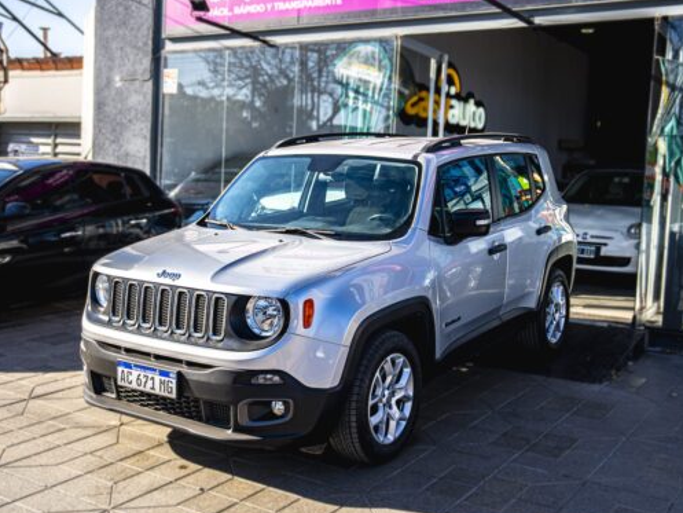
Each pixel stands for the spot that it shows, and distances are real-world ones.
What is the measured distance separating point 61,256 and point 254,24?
4.95m

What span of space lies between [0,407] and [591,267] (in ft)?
25.5

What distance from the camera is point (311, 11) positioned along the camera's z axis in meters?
10.8

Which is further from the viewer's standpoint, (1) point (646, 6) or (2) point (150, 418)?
(1) point (646, 6)

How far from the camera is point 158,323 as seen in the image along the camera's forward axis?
441 cm

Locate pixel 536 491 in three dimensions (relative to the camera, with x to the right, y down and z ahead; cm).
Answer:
(106, 128, 439)

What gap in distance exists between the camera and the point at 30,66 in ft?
56.1

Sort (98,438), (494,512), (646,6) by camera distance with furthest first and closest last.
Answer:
(646,6)
(98,438)
(494,512)

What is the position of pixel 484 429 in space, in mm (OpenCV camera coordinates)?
(947, 1147, 5352)

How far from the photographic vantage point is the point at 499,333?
6128 mm

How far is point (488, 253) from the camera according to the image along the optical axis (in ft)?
18.8

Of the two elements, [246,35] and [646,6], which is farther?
[246,35]

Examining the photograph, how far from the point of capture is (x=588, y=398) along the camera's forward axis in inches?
244

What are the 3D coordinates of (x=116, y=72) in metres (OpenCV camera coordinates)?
(-3.71, -3.03, 13.30)

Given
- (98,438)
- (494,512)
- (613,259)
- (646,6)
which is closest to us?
(494,512)

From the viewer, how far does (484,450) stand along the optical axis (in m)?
4.98

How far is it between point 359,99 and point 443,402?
586 centimetres

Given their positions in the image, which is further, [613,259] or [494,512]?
[613,259]

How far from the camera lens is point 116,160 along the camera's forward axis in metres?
13.5

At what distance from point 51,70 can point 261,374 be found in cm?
1454

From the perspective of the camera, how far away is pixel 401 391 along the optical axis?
4762 millimetres

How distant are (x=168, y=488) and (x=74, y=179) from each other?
4889 mm

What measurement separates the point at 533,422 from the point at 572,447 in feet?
1.56
